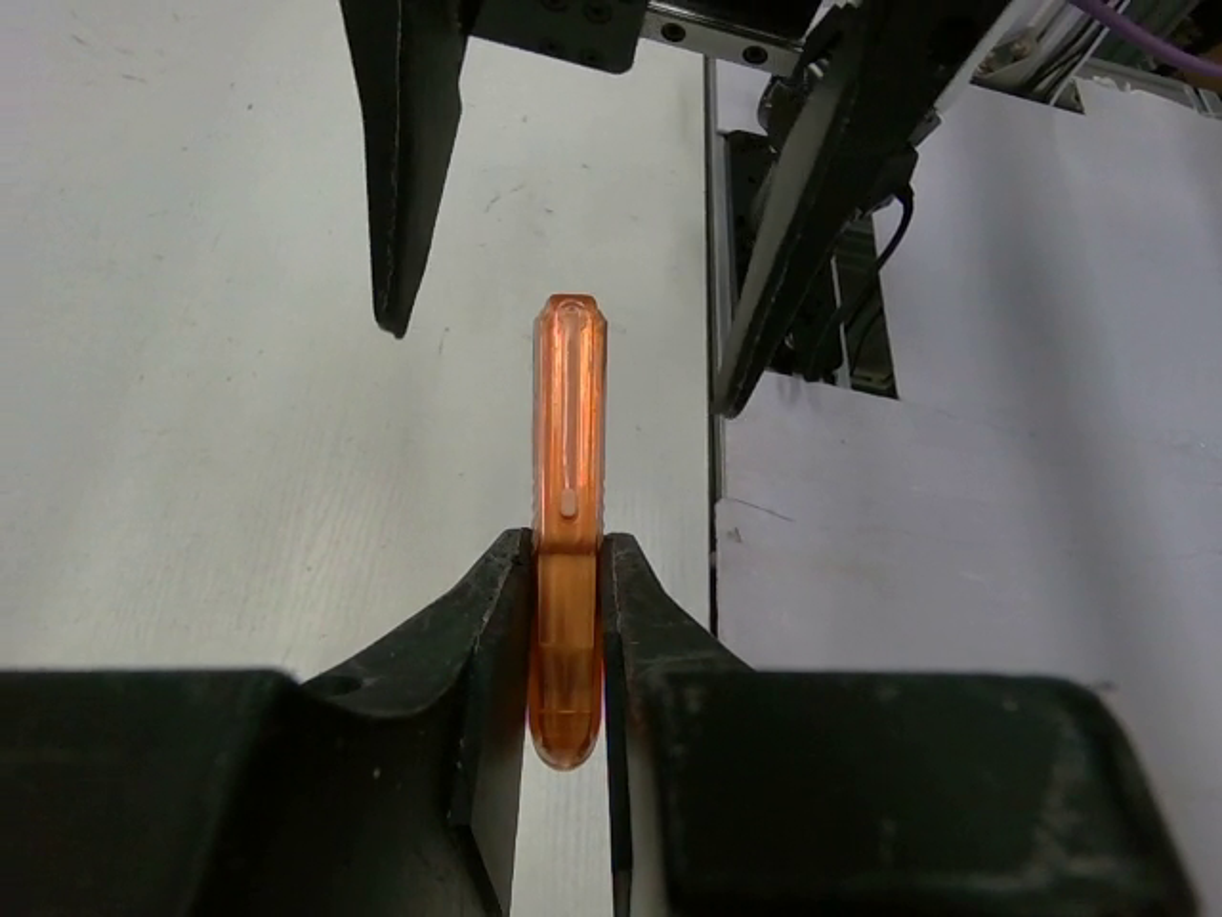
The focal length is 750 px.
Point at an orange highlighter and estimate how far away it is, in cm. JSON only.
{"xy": [569, 325], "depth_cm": 13.9}
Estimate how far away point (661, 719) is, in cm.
3.6
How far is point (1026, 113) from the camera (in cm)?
65.6
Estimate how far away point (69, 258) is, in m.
0.393
